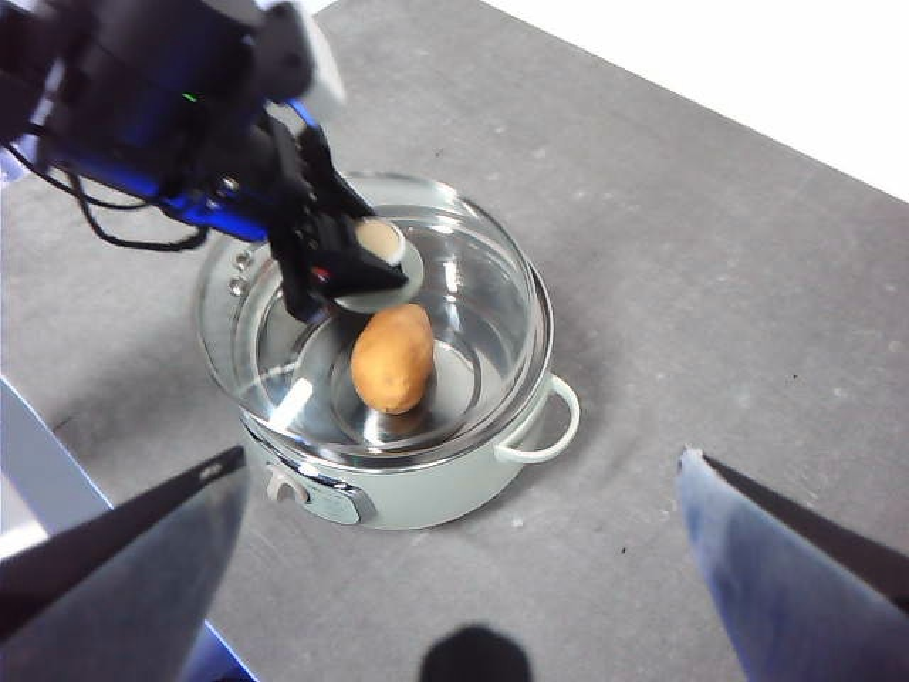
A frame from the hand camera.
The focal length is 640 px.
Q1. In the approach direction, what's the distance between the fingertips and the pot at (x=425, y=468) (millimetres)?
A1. Around 243 mm.

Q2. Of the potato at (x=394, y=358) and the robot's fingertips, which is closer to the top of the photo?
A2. The potato at (x=394, y=358).

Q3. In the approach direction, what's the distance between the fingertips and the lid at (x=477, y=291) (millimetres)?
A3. Around 412 mm.

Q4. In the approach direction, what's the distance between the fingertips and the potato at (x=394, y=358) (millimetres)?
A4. Around 342 mm.

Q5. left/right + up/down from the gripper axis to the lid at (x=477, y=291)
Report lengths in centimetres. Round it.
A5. Right 1 cm and down 9 cm.

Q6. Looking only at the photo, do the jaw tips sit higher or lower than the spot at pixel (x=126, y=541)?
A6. Higher.

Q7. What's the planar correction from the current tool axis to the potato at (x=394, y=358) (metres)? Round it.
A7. Left 0.05 m and down 0.12 m.

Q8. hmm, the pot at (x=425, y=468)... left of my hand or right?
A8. Left.

